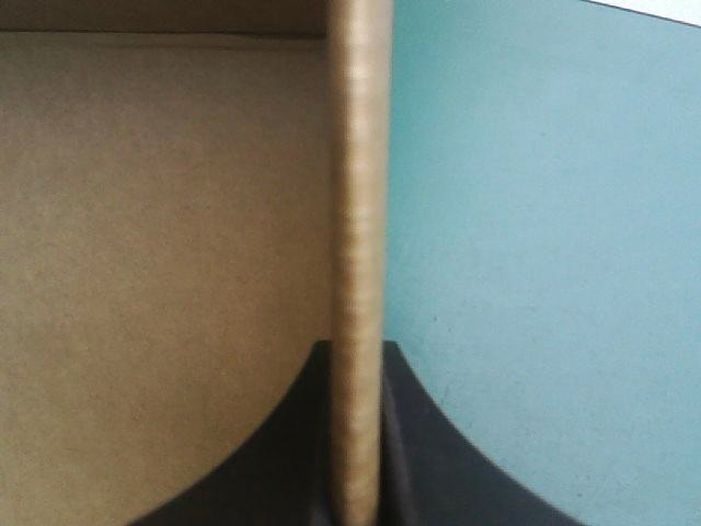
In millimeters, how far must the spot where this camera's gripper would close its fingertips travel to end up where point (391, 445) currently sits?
44

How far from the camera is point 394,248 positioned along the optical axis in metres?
0.33

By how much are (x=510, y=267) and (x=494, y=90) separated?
122 mm

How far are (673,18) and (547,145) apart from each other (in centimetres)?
13.1

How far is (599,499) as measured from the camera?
10.75 inches

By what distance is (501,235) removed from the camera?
0.32 meters

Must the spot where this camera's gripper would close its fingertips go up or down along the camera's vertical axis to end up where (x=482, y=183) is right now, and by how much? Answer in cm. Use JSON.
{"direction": "up", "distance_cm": 6.6}

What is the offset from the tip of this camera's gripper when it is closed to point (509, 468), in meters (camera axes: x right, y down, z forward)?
(0.082, 0.087, 0.160)

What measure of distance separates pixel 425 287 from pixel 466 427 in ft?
0.26

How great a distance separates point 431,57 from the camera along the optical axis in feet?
1.22

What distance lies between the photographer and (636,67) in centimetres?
34.8

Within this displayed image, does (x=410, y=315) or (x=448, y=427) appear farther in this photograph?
(x=410, y=315)

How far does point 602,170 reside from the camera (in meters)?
0.33

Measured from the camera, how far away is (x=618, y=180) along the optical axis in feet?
1.07

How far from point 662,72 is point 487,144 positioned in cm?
11.8

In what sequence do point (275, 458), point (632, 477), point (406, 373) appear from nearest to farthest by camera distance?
point (275, 458) → point (406, 373) → point (632, 477)

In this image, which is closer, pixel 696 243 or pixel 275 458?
pixel 275 458

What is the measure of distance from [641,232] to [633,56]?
0.12m

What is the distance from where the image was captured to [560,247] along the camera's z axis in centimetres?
31.7

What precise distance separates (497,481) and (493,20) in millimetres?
366

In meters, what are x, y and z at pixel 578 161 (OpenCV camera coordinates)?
(0.140, -0.046, 0.332)

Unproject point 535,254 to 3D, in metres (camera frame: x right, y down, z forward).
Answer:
(0.108, 0.010, 0.317)

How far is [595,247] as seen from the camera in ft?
1.03

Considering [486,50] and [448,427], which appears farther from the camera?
[486,50]

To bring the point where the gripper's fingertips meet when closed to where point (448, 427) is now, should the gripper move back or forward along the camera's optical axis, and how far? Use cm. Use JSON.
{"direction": "back", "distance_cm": 3.8}

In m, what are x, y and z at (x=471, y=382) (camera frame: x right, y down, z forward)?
(0.067, 0.080, 0.298)

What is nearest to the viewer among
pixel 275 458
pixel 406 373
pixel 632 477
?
pixel 275 458
